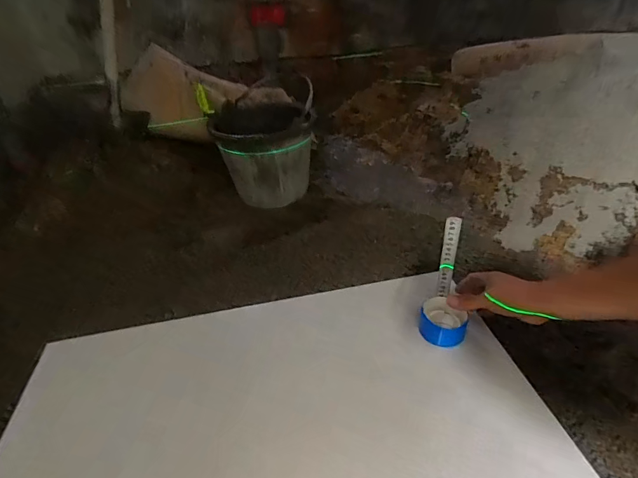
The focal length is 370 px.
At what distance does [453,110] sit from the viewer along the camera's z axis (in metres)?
1.235

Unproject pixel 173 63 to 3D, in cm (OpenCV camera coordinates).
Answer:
(-48.4, -58.4, 123.5)

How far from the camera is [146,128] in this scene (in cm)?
119.3

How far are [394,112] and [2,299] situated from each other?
137.7cm

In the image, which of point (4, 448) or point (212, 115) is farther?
point (212, 115)

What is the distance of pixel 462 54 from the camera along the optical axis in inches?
59.66

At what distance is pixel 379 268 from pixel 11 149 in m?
1.454

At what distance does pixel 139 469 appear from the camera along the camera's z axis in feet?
1.594

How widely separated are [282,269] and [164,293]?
23.5cm

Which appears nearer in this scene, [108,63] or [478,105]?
[108,63]

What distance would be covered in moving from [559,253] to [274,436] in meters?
0.786

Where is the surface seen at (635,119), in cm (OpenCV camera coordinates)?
(76.1, -28.7, 89.1)

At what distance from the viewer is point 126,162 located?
1050 millimetres

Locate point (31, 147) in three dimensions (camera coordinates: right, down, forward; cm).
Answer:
(-110.2, -35.2, 141.9)

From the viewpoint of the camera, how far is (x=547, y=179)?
0.961m

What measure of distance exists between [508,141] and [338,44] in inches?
49.45

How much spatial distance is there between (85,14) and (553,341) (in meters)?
2.031

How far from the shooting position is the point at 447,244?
22.79 inches

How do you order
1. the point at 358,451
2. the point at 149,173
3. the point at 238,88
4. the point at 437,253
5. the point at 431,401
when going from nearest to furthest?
1. the point at 358,451
2. the point at 431,401
3. the point at 437,253
4. the point at 149,173
5. the point at 238,88

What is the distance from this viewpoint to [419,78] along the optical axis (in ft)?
4.965

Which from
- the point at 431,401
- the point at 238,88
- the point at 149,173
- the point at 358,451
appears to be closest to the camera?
the point at 358,451

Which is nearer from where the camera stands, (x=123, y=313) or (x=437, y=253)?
(x=123, y=313)

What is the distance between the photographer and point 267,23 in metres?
1.755
